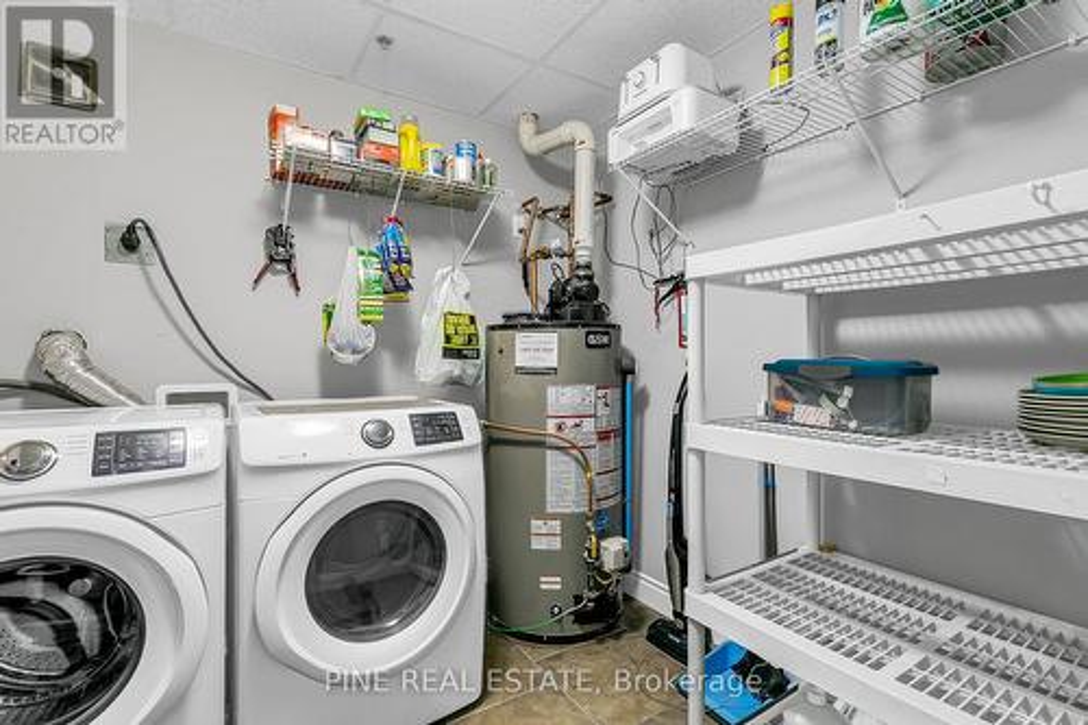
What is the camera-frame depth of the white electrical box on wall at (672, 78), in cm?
154.2
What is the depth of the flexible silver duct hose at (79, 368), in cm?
143.6
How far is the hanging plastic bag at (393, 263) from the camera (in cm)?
180.0
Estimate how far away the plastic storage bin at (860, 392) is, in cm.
105.3
